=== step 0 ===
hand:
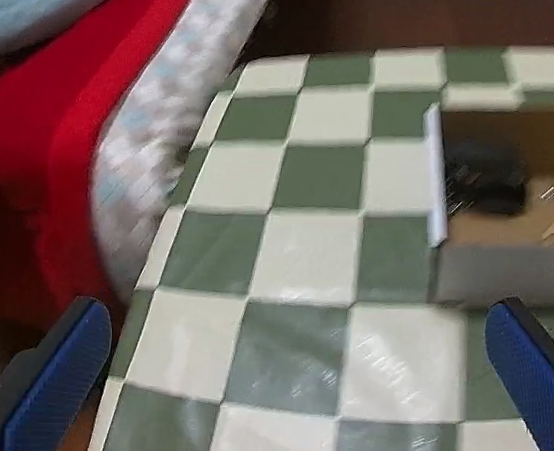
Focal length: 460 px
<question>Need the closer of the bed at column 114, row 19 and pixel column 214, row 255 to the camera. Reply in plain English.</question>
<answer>Pixel column 214, row 255 is closer.</answer>
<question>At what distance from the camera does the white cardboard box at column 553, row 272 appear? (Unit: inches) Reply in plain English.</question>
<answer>Depth: 9.4 inches.</answer>
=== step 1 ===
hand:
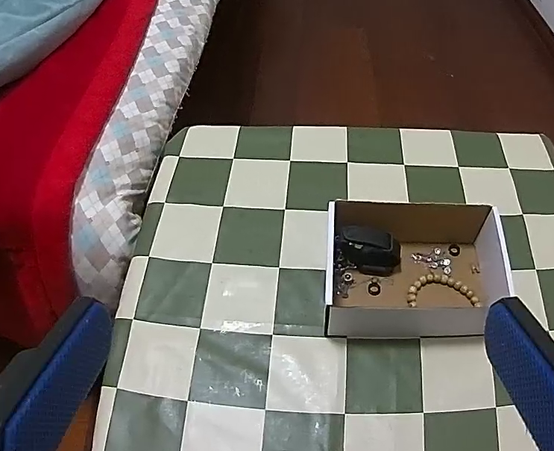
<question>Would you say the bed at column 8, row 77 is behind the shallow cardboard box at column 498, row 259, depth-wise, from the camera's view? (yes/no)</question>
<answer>Yes</answer>
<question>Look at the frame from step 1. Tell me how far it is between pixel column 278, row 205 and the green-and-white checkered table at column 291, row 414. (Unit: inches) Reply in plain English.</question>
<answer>It's about 9.7 inches.</answer>
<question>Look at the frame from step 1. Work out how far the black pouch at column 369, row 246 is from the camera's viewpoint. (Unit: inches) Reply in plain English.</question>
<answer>I'd estimate 17.9 inches.</answer>
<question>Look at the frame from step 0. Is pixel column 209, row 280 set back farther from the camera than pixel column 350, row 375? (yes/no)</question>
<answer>Yes</answer>
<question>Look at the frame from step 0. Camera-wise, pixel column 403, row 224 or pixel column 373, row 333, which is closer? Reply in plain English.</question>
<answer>Pixel column 373, row 333 is closer.</answer>
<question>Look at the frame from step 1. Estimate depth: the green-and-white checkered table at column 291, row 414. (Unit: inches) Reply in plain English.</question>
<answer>The camera is 15.9 inches from the green-and-white checkered table at column 291, row 414.</answer>
